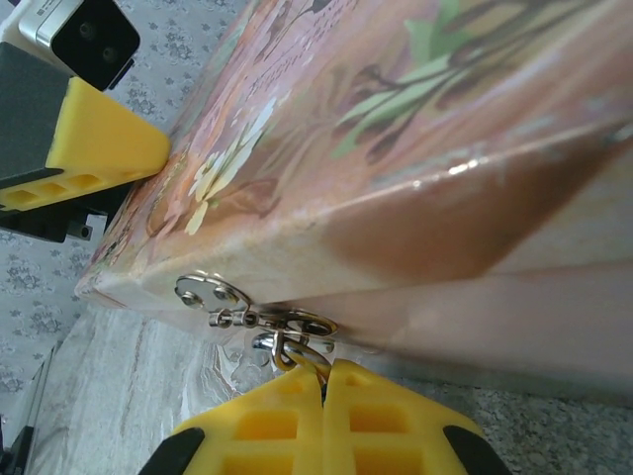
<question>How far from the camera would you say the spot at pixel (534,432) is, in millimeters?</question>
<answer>about 90 millimeters</answer>
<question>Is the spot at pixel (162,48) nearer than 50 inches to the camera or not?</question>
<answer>yes</answer>
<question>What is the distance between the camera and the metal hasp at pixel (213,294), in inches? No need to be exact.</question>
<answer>about 3 inches</answer>
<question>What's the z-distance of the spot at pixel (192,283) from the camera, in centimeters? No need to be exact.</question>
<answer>about 7 centimeters</answer>
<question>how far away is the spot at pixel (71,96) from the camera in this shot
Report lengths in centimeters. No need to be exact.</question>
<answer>about 13 centimeters</answer>
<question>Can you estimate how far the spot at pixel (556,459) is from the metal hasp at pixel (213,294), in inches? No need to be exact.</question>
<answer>about 3 inches</answer>
